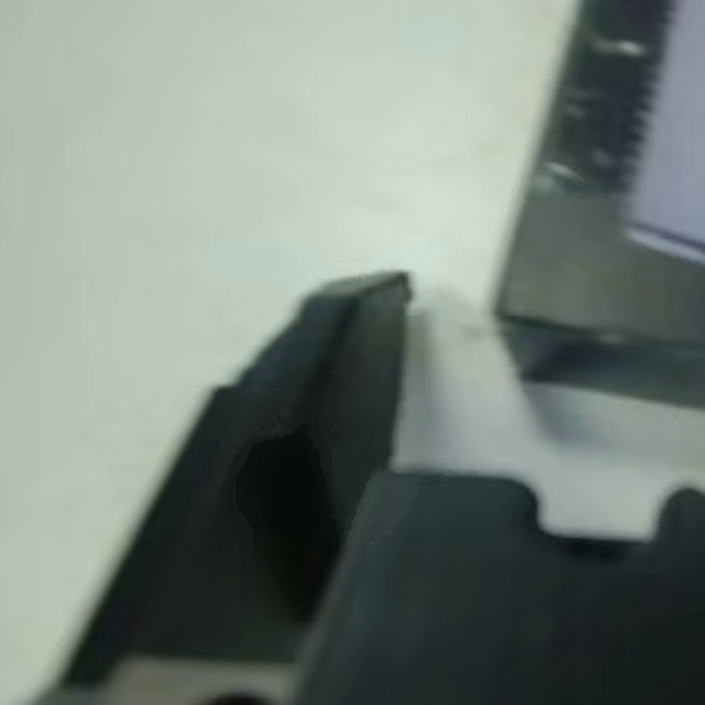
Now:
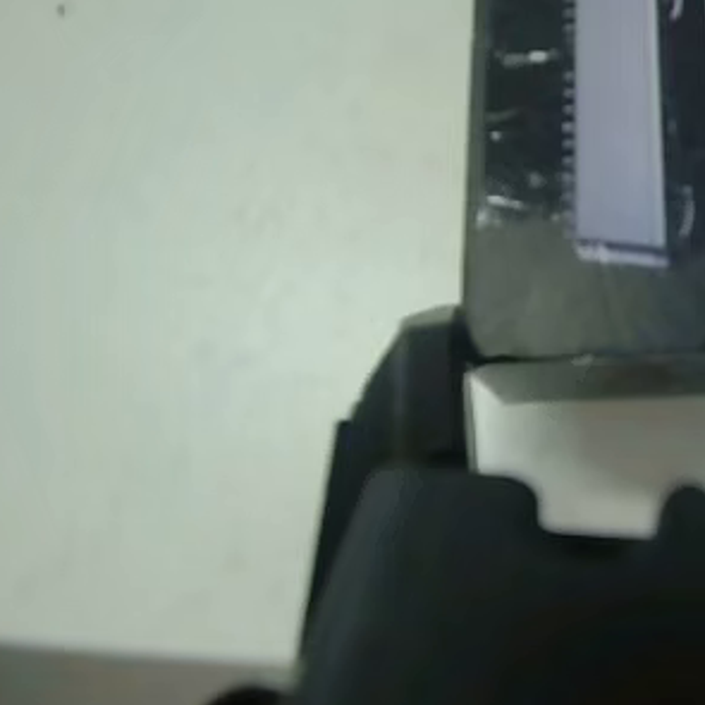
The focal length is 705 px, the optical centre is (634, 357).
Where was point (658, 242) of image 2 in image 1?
moved
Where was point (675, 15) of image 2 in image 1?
moved
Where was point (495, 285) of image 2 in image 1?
moved
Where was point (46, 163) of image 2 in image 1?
out of view
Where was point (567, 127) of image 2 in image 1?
moved
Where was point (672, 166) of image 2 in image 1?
moved
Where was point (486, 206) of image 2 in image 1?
moved
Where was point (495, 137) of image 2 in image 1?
moved
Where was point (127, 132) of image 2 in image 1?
out of view
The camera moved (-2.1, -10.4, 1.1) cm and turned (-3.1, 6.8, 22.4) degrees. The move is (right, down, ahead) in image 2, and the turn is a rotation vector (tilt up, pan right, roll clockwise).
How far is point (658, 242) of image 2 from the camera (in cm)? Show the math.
In image 1: it moved, so can't triangulate
Depth by eye ≈ 9.8 cm
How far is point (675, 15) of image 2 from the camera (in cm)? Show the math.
In image 1: it moved, so can't triangulate
Depth by eye ≈ 10.7 cm
